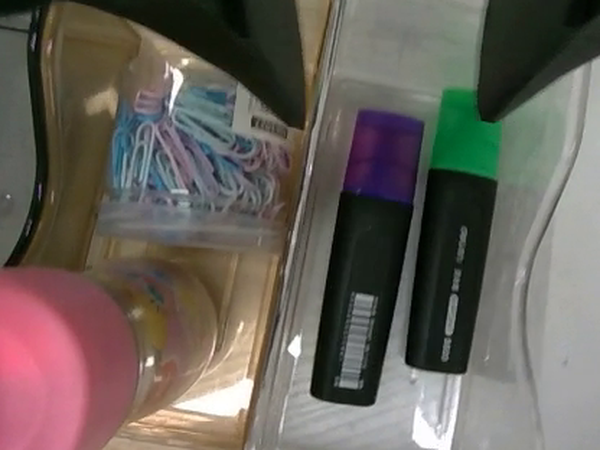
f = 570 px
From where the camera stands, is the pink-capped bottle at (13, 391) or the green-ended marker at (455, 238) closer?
The pink-capped bottle
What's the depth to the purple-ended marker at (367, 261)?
Roughly 196 mm
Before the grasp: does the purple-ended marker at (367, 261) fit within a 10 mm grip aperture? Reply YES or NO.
NO
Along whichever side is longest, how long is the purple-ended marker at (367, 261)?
Roughly 103 mm
